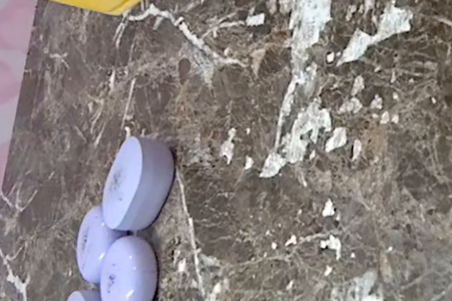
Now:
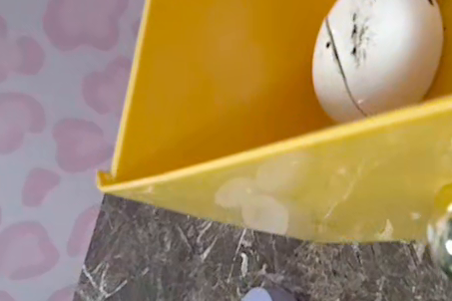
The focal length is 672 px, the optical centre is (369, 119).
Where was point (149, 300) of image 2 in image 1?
[55, 199]
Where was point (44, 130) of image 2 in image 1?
out of view
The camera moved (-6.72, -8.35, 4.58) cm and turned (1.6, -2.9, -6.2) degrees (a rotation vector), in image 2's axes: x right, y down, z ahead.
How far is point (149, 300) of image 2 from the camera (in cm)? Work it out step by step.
In image 1: (55, 199)
Lens distortion: small, but non-square pixels can throw off triangulation
Depth by eye: about 53.5 cm
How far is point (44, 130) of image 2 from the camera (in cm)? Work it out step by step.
In image 1: out of view, so can't triangulate
Depth by eye: about 66.8 cm
